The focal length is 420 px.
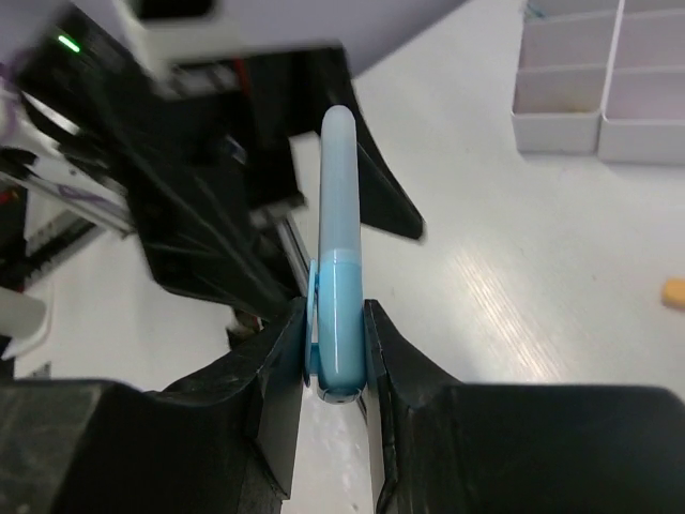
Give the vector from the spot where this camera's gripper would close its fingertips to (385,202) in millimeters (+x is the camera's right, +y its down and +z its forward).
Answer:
(24, -46, 73)

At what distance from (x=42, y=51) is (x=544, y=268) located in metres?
0.47

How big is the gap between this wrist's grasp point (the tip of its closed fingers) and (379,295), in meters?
0.39

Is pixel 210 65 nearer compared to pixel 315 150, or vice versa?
pixel 210 65

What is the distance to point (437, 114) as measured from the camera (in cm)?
61.9

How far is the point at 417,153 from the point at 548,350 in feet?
1.04

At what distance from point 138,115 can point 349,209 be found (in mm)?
99

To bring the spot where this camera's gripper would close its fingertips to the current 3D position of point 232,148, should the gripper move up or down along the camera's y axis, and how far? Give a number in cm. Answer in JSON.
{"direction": "up", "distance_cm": 7.7}

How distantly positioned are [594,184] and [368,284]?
29.2 centimetres

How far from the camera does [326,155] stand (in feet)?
0.52

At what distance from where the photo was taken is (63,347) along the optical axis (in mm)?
748

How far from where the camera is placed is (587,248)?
0.45 meters

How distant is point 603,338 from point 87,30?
481mm

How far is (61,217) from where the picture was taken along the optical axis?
944 millimetres

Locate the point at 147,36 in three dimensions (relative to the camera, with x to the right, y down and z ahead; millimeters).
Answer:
(-95, -101, 194)

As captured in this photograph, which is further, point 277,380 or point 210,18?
point 210,18

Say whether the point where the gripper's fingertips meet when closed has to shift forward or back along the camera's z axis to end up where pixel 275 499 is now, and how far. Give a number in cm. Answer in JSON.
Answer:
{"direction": "back", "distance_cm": 5.6}

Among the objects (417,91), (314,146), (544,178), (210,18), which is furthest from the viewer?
(314,146)

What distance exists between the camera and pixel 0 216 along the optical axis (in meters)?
1.09

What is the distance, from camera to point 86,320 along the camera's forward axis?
75.4 centimetres

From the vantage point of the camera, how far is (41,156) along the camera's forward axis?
17.47 inches

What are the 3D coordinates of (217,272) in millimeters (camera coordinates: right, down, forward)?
(-60, 8, 187)

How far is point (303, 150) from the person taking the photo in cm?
70.4

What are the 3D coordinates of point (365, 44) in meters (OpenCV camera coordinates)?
(0.024, -0.369, 0.736)

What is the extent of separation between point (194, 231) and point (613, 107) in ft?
1.56

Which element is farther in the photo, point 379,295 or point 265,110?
point 379,295

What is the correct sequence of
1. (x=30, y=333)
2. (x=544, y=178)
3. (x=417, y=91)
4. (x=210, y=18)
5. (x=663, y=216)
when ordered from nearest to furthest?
(x=210, y=18) < (x=663, y=216) < (x=544, y=178) < (x=417, y=91) < (x=30, y=333)
